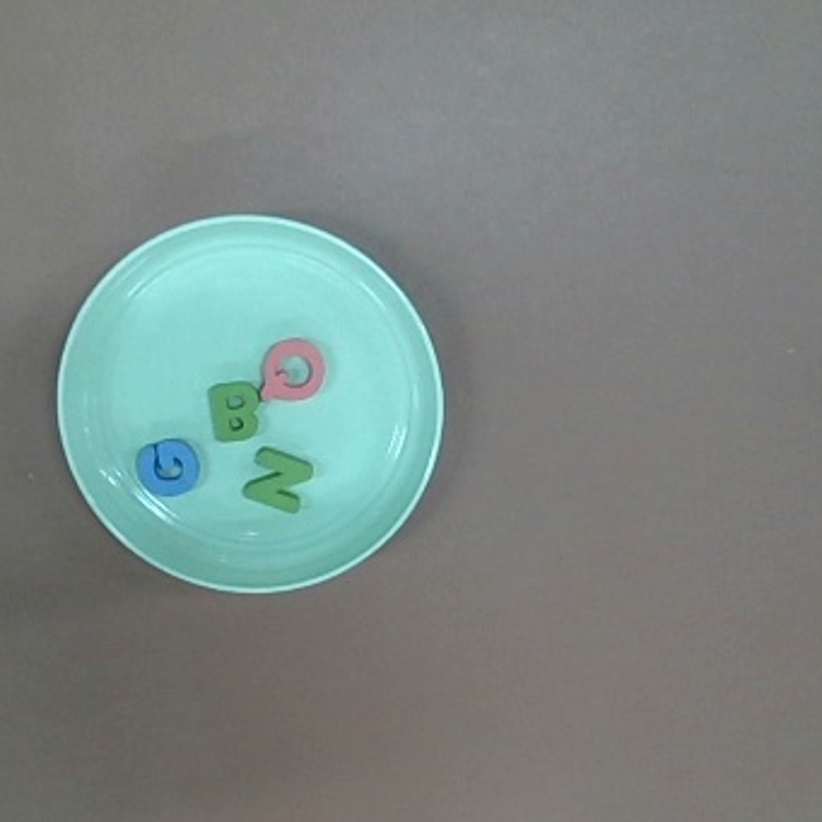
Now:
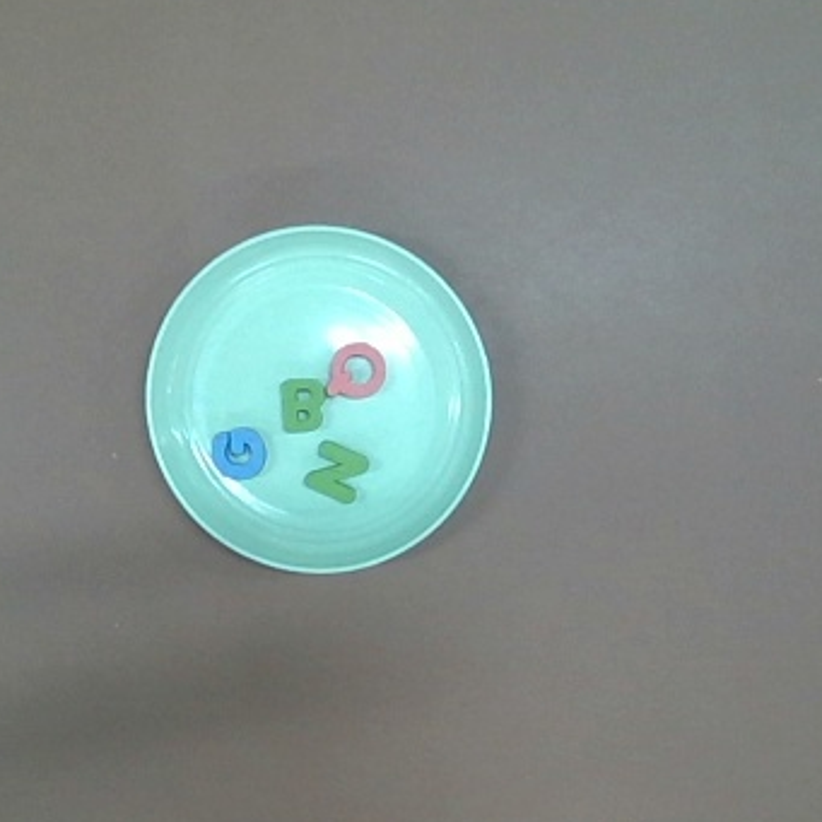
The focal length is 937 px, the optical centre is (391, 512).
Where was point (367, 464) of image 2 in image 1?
[311, 469]
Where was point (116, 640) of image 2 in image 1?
[53, 668]
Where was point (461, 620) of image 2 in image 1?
[421, 623]
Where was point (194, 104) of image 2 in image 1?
[78, 65]
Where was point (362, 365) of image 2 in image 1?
[298, 363]
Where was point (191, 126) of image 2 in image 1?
[78, 92]
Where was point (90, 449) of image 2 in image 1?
[0, 471]
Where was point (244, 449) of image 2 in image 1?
[174, 463]
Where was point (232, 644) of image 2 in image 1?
[179, 664]
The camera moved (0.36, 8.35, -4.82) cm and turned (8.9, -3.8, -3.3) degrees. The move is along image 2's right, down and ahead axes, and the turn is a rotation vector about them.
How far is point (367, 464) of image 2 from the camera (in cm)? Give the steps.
In image 1: (311, 469)
Lens distortion: small
Without the rotation = (311, 469) rotated by (-8.9, 3.8, 3.3) degrees = (372, 612)
Disparity in y = 612 − 464 = 148 px
Pixels from centre = 612 − 512 = 100 px
Depth = (focal length × move down − pixels from centre × move ahead) ÷ disparity = (937 × 8.35 − 100 × (-4.82)) ÷ 148 = (7823.95 − (-482)) ÷ 148 = 8305.95 ÷ 148 = 56.1 cm
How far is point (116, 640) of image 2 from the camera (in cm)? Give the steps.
In image 1: (53, 668)
Lens distortion: small
Without the rotation = (53, 668) rotated by (-8.9, 3.8, 3.3) degrees = (98, 799)
Disparity in y = 799 − 640 = 159 px
Pixels from centre = 799 − 512 = 287 px
Depth = (focal length × move down − pixels from centre × move ahead) ÷ disparity = (937 × 8.35 − 287 × (-4.82)) ÷ 159 = (7823.95 − (-1383.34)) ÷ 159 = 9207.29 ÷ 159 = 57.9 cm
